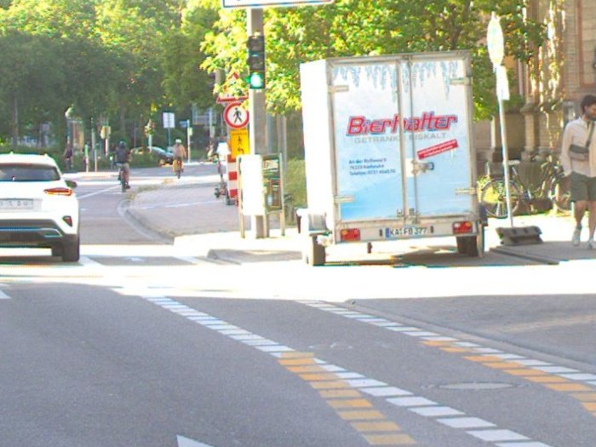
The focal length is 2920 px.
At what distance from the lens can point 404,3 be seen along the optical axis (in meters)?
46.5

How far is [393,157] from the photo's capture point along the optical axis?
35249 mm

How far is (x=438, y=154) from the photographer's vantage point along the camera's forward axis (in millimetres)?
35309

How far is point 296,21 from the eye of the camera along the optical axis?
4558 cm

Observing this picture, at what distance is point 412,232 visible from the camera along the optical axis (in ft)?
115

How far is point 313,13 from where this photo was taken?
151ft

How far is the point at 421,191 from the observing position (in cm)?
3531
